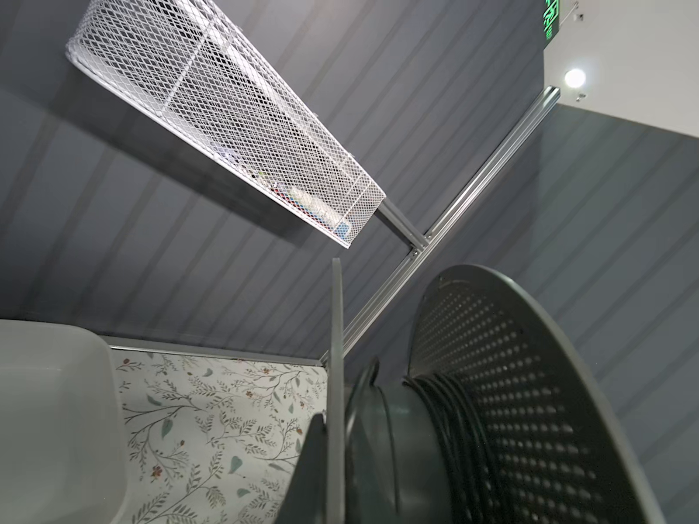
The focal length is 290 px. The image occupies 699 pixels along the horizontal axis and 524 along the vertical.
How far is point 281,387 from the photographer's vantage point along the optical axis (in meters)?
0.672

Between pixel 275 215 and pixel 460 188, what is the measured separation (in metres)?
0.537

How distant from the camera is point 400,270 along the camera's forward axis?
87.4 centimetres

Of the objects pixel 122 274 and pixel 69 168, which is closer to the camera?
pixel 69 168

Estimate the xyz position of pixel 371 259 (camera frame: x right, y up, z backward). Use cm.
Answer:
(5.7, 0.6, -78.6)

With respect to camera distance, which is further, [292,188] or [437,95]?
[437,95]

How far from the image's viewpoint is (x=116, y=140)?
35.0 cm

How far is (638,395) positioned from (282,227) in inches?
28.00

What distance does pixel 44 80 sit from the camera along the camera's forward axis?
0.952ft

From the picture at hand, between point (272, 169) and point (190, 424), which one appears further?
point (190, 424)

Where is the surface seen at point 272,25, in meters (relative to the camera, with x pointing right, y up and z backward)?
(-0.100, 0.288, -0.377)

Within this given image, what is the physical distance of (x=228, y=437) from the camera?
0.480m

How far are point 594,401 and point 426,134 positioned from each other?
2.104ft

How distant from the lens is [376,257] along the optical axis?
2.597 ft

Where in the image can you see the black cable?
[454, 422]

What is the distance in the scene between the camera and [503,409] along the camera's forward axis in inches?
4.26

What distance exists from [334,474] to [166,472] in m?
0.450

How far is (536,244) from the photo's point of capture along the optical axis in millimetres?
720
